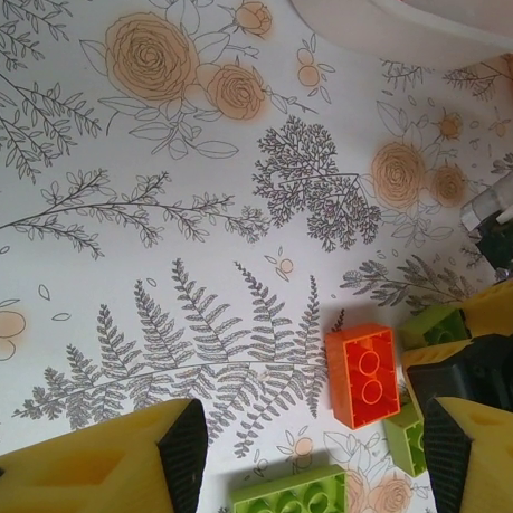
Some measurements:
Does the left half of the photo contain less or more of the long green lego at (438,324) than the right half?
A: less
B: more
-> A
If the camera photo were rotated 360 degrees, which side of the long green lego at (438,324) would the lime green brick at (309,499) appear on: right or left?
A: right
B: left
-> B
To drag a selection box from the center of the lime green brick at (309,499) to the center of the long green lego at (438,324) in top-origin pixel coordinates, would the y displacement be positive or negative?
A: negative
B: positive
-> A
